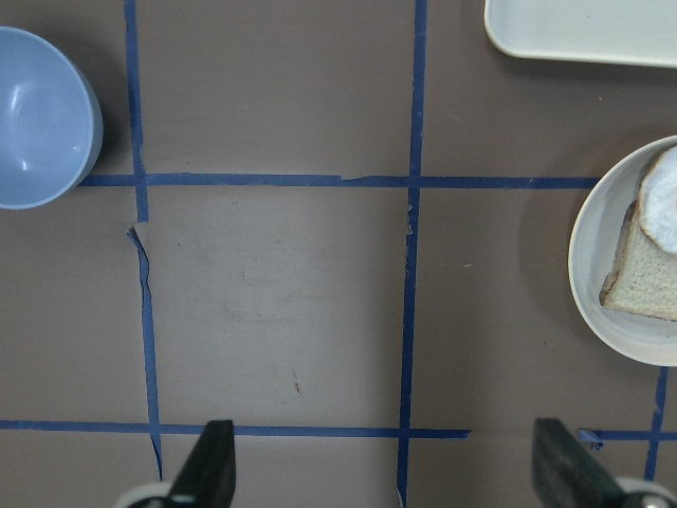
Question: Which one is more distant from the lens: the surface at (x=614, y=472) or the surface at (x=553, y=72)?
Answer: The surface at (x=614, y=472)

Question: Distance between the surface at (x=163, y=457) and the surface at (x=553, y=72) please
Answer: Around 50.2 centimetres

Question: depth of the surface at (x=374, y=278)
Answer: Around 44.5 centimetres

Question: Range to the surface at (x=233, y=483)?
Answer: Around 14.6 centimetres

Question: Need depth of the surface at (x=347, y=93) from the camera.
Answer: Around 41.6 centimetres

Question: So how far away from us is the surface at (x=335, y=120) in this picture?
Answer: Around 42.0 centimetres

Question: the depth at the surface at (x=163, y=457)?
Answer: Around 47.9 centimetres

